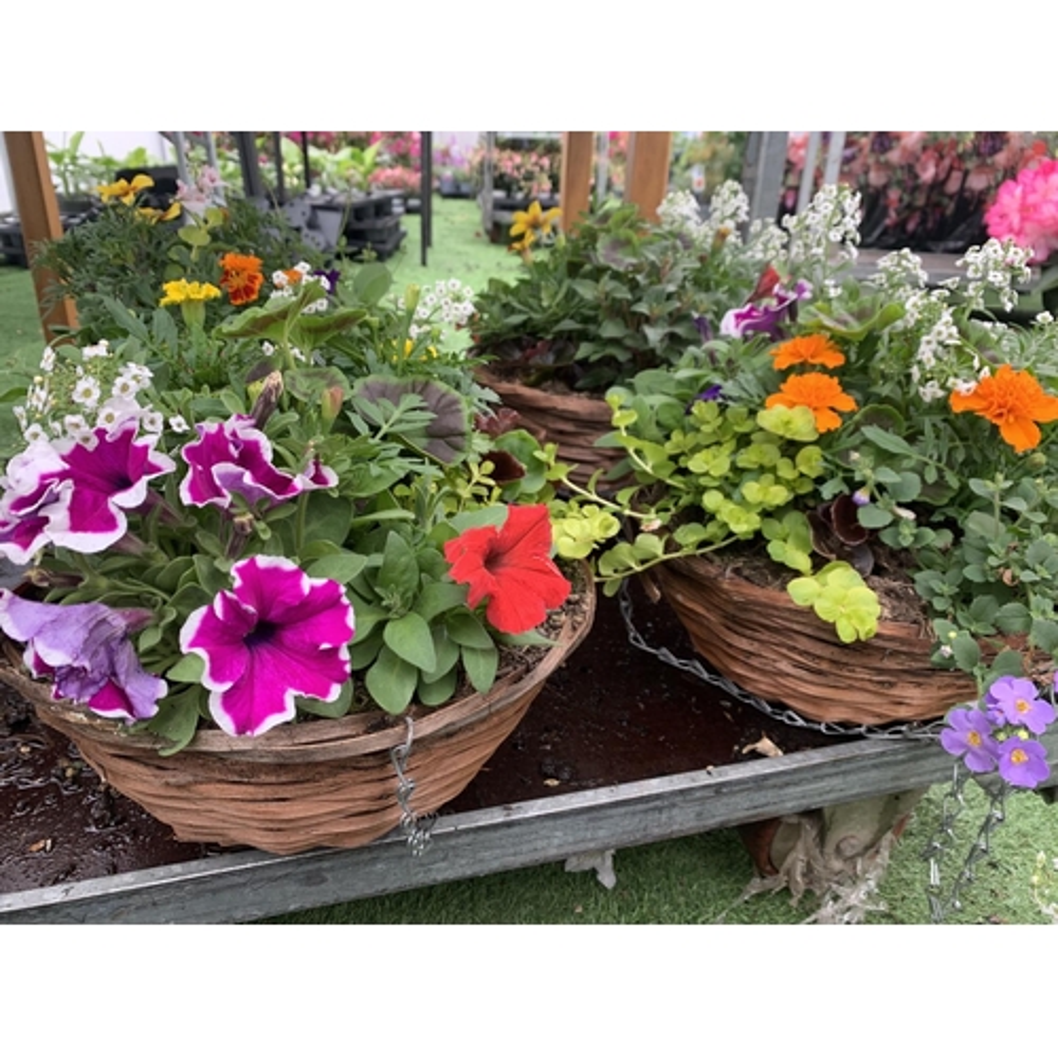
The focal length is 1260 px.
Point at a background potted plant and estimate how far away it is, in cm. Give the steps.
Location: (612, 305)
Opposite edges: (496, 388), (748, 210)
Span in the image = √((748 - 496)² + (388 - 210)²) = 309 px
Actual span ≈ 27.7 cm
Distance from the camera = focal length · actual span / span in the image = 1260 · 27.7 / 309 = 113.0 cm
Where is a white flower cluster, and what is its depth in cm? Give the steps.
Location: (85, 396)
Opposite edges: (13, 409), (149, 384)
Span in the image = √((149 - 13)² + (409 - 384)²) = 138 px
Actual span ≈ 7.2 cm
Distance from the camera = focal length · actual span / span in the image = 1260 · 7.2 / 138 = 65.7 cm
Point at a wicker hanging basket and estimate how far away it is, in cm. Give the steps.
Location: (807, 652)
Opposite edges: (659, 585), (972, 699)
Span in the image = √((972 - 659)² + (699 - 585)²) = 333 px
Actual span ≈ 21.8 cm
Distance from the camera = focal length · actual span / span in the image = 1260 · 21.8 / 333 = 82.5 cm
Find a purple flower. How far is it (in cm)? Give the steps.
Location: (269, 644)
Opposite edges: (214, 718), (318, 580)
Span in the image = √((318 - 214)² + (718 - 580)²) = 173 px
Actual span ≈ 8.6 cm
Distance from the camera = focal length · actual span / span in the image = 1260 · 8.6 / 173 = 62.6 cm
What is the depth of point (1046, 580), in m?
0.79
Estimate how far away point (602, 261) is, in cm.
110.1
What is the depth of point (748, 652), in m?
0.85
